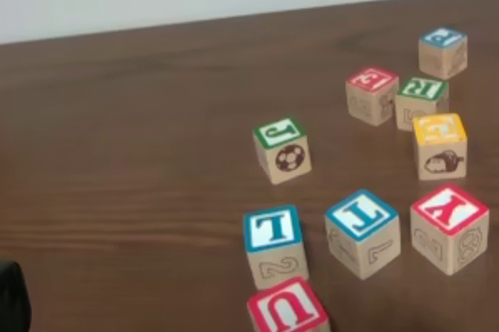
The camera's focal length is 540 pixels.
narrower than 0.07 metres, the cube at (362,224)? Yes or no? yes
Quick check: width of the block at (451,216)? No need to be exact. 0.04 metres
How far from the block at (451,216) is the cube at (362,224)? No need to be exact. 0.05 metres
